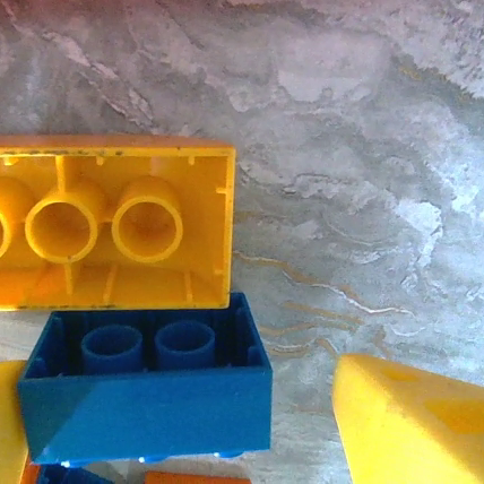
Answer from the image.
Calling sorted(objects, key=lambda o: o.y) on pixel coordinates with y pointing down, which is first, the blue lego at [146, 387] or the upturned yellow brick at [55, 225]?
the upturned yellow brick

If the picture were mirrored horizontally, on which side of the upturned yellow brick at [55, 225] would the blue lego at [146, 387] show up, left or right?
left

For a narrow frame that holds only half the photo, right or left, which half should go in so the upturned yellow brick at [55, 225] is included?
left

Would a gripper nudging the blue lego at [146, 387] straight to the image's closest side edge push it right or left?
left

